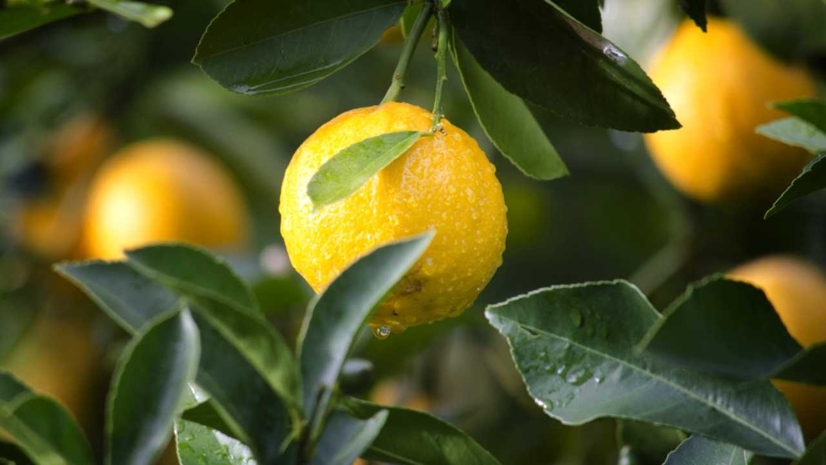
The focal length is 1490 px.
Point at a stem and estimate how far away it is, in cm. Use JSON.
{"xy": [440, 66], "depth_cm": 42.7}
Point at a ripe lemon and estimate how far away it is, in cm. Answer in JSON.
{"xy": [398, 212], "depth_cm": 40.9}
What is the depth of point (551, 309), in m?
0.41
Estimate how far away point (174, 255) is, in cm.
37.8
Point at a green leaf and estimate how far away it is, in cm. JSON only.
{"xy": [627, 382], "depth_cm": 40.8}
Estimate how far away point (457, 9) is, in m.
0.43
